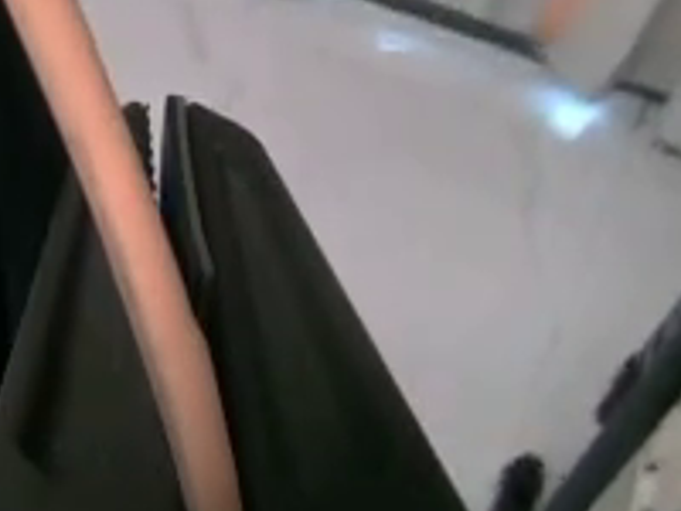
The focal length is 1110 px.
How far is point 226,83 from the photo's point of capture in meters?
1.490

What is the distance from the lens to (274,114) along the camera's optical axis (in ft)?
4.819

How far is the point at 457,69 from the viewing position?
155.8 centimetres

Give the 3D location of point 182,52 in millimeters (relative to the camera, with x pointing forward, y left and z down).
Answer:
(1514, 218, -280)

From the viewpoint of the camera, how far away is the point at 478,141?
1.496 meters

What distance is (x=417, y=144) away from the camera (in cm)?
147.9

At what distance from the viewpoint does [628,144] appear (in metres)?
1.523

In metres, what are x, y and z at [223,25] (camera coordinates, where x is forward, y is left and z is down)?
(1.551, 0.165, -0.324)

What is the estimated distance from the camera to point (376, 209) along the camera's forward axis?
1.416 meters

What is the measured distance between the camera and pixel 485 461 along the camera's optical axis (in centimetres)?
125.1

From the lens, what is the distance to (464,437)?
1.261 metres

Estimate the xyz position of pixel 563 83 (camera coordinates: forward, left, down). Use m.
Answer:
(1.549, -0.282, -0.229)
